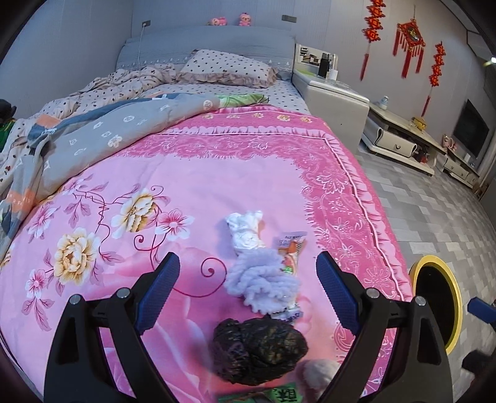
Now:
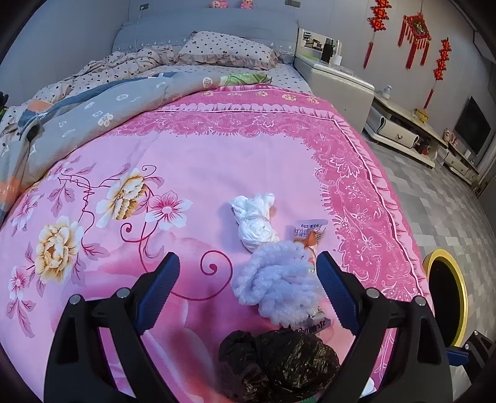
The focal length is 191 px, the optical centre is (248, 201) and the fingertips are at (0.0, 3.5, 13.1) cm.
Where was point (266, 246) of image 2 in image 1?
[247, 251]
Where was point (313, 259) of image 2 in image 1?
[291, 263]
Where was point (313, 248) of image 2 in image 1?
[293, 255]
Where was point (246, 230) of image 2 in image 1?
[237, 240]
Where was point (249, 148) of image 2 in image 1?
[244, 169]
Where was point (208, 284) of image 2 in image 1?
[207, 284]
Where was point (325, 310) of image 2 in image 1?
[304, 306]
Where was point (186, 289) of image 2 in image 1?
[188, 288]
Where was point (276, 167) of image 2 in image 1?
[267, 186]
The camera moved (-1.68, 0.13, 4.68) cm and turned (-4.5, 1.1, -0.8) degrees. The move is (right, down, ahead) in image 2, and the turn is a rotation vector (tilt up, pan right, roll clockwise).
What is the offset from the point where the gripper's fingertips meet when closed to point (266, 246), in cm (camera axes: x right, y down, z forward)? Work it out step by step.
Match in image 1: (247, 251)
Lens distortion: small
Corrected for the turn = (247, 251) rotated by (4.5, -1.1, 0.8) degrees = (243, 235)
Shift in x = 243 - 266 = -23 px
Pixels from centre = 243 - 248 = -5 px
Depth = (focal length × move right - pixels from centre × move ahead) / shift = (191 × (-1.68) - (-5) × 4.68) / (-23) = (-320.88 - (-23.4)) / (-23) = -297.48 / (-23) = 12.9 cm
Right of the camera = (x - centre x) × depth / focal length = (266 - 248) × 12.9 / 191 = 1.2 cm
Down from the camera = (y - centre y) × depth / focal length = (246 - 201) × 12.9 / 191 = 3.0 cm
Offset = (right, down, depth) - fingertips = (1.2, 3.0, 12.9) - (0.0, 3.5, 13.1) = (1.2, -0.5, -0.2) cm
Between the fingers? yes
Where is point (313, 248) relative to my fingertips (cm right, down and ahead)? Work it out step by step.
Match in image 1: (293, 255)
Lens distortion: too large to triangulate
Estimated depth ≈ 18.1 cm
Right of the camera ≈ 6.6 cm
Down from the camera ≈ 4.7 cm
Offset = (right, down, depth) - fingertips = (6.6, 4.7, 18.1) - (0.0, 3.5, 13.1) = (6.6, 1.2, 5.0) cm
Between the fingers? no
